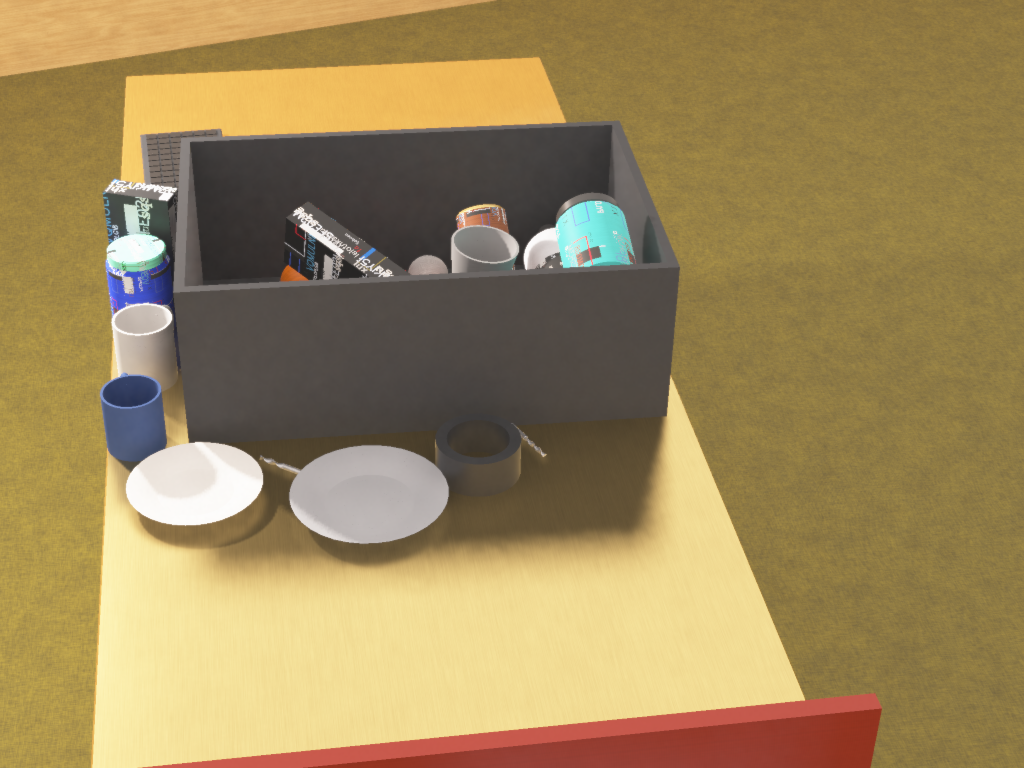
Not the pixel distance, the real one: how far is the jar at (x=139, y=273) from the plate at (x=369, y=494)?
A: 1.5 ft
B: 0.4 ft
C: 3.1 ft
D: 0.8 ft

A

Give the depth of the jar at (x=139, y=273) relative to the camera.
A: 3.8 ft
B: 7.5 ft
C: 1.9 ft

B

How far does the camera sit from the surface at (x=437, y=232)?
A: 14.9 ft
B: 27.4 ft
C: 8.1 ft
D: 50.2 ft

C

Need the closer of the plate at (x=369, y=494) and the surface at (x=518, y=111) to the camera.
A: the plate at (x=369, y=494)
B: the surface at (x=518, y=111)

A

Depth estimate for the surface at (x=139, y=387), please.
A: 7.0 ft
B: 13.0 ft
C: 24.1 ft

A

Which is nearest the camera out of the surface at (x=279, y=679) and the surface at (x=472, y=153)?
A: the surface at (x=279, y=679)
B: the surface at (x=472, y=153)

A

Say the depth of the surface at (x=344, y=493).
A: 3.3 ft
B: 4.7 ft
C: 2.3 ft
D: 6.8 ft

D

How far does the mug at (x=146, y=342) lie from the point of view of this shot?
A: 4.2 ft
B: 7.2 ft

B

